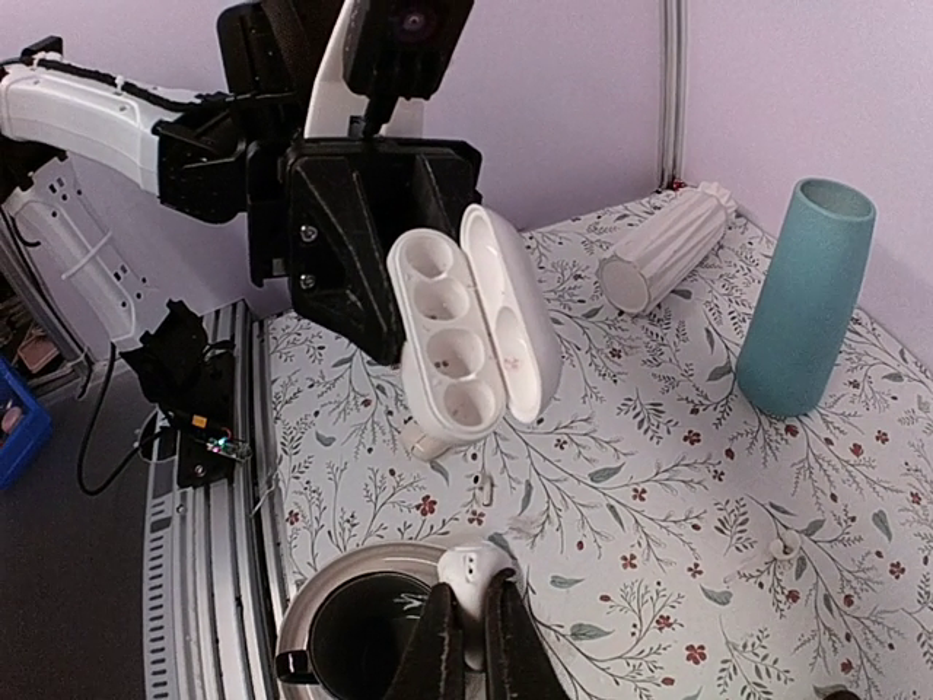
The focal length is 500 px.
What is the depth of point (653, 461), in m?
0.415
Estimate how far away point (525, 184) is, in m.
0.723
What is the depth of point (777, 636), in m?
0.281
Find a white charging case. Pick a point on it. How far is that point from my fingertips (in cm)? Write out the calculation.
Where the fingertips would meet: pixel (475, 601), depth ≈ 9.3 cm
White charging case: pixel (481, 353), depth ≈ 14.0 cm
Ahead = object depth − fingertip depth = 14.0 − 9.3 = 4.7 cm
Right of the fingertips ≈ 0.2 cm
Down from the fingertips ≈ -5.1 cm
Total distance = √(ahead² + right² + down²) = √(4.7² + 0.2² + (-5.1)²) = 6.9 cm
